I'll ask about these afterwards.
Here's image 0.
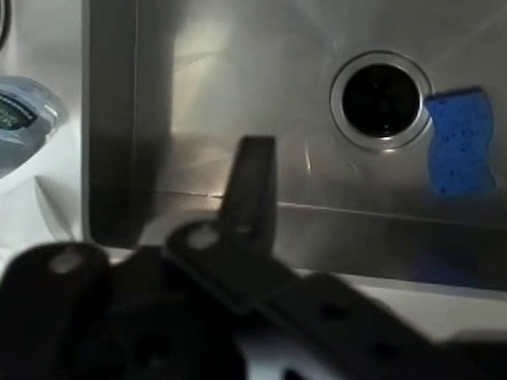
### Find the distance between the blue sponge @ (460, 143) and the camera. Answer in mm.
846mm

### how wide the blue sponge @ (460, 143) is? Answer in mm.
67mm

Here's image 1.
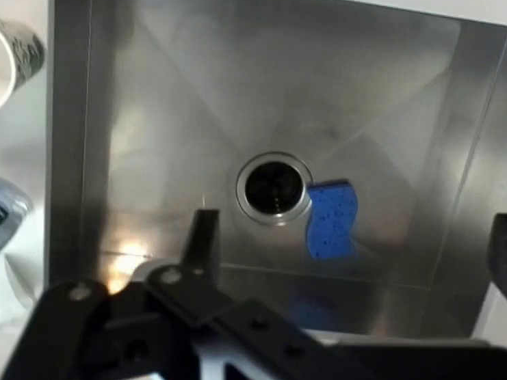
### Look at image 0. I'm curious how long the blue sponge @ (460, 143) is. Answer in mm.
124mm

